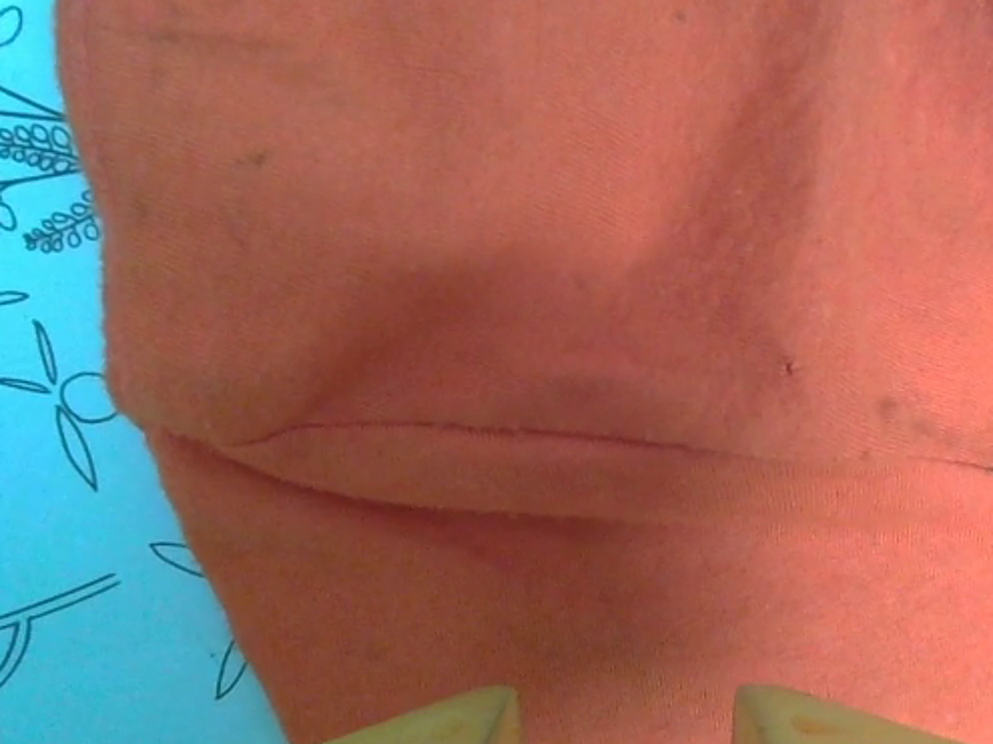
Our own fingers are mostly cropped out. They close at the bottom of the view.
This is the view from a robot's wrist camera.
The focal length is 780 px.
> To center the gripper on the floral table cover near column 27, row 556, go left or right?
left
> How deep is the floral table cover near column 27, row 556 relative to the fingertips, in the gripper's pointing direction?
~1.0 centimetres
